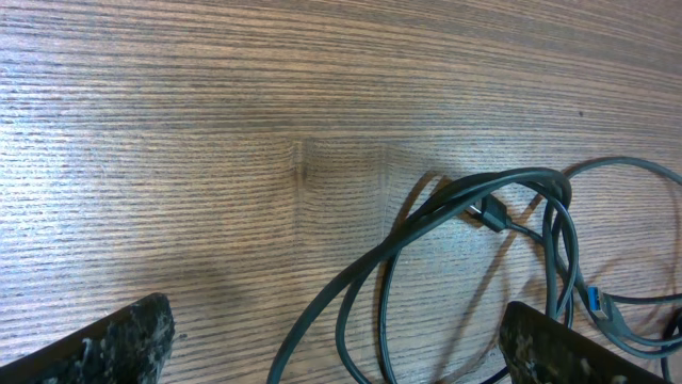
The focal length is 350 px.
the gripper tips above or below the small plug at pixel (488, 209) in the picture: Below.
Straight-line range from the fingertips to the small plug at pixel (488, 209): 10.0 centimeters.
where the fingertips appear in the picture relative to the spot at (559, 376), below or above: Above.
